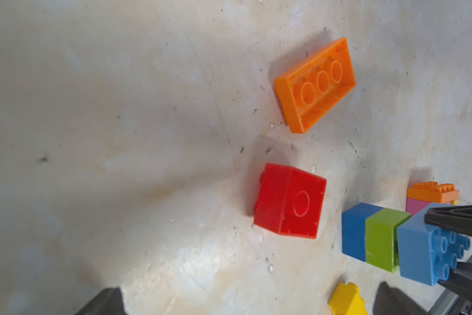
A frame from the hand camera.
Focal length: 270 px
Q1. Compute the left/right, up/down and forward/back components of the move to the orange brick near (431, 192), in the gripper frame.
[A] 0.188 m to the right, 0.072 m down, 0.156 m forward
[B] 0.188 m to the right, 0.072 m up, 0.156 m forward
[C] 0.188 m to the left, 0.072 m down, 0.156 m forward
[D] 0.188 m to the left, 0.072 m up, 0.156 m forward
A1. A

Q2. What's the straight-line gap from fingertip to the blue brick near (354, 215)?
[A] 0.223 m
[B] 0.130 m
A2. B

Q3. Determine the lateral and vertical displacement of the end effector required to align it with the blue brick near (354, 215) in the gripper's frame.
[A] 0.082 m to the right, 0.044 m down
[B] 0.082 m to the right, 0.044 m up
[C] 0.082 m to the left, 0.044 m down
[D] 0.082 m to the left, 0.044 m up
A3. A

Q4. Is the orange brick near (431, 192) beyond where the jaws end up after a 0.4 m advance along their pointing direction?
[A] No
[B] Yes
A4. A

